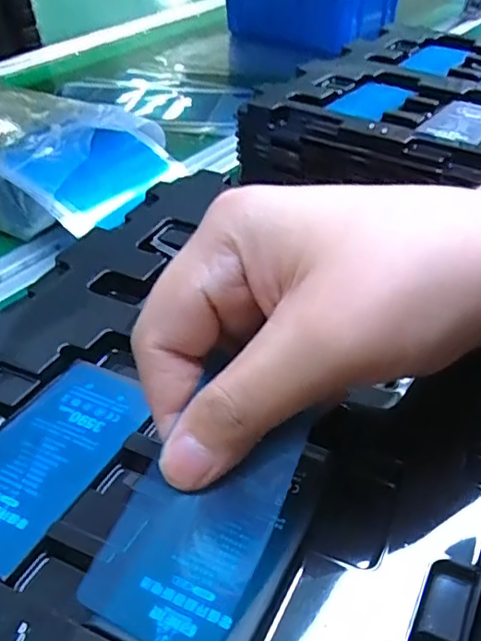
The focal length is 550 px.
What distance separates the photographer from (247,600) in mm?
145

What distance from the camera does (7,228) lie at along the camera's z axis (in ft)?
1.309

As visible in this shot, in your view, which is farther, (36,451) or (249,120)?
(249,120)

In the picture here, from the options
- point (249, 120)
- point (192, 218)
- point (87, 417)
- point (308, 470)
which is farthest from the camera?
point (249, 120)

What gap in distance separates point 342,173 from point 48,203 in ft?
0.633

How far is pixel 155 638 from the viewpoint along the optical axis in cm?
13.7

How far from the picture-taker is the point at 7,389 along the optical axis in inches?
8.47

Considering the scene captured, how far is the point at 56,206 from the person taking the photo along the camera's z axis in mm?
361

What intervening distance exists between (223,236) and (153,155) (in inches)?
11.35

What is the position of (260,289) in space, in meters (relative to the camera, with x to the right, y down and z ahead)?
(0.006, -0.007, 0.147)

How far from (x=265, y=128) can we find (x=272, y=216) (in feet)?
0.973

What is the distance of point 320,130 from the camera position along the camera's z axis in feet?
1.318

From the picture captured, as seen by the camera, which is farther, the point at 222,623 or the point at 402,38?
the point at 402,38

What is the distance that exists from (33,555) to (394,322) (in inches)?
4.94

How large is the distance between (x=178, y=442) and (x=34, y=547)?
5.9cm

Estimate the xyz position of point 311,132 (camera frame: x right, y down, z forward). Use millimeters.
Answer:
(50, -126, 406)

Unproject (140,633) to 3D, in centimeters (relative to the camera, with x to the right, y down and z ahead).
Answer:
(-2.7, 8.5, 13.8)

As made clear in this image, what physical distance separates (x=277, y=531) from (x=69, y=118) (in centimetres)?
33.8

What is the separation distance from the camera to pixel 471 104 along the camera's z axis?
0.433 metres

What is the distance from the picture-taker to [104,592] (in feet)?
0.482

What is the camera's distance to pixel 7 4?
71.9 cm

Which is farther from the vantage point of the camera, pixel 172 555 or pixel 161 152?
pixel 161 152

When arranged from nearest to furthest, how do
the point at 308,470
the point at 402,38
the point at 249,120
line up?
1. the point at 308,470
2. the point at 249,120
3. the point at 402,38
